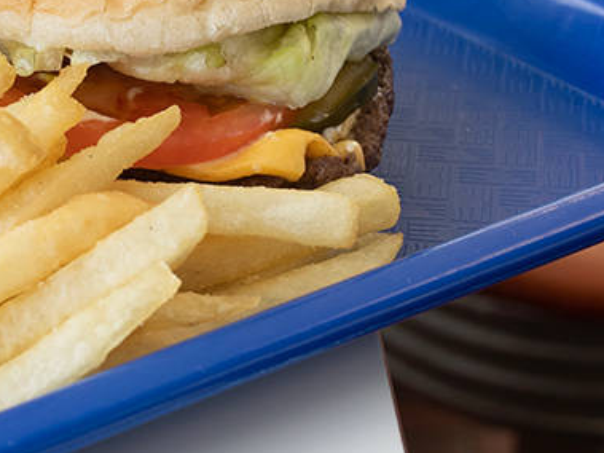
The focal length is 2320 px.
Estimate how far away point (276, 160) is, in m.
0.417
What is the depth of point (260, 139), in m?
0.423
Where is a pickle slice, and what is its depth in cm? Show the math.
Position in the image: (341, 96)
Endpoints: (295, 126), (378, 64)
Size in pixels = √((378 - 295)² + (126 - 64)²) = 104 px
True size ≈ 1.9 cm
Depth = focal length × true size / size in pixels = 2320 × 1.9 / 104 = 42.4 cm
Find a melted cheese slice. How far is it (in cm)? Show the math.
Position in the image: (263, 158)
Endpoints: (166, 171), (333, 145)
Size in pixels = √((333 - 166)² + (171 - 145)²) = 169 px
True size ≈ 3.1 cm
Depth = focal length × true size / size in pixels = 2320 × 3.1 / 169 = 42.6 cm
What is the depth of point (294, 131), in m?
0.421
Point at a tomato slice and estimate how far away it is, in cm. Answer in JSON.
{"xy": [142, 101], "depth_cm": 43.1}
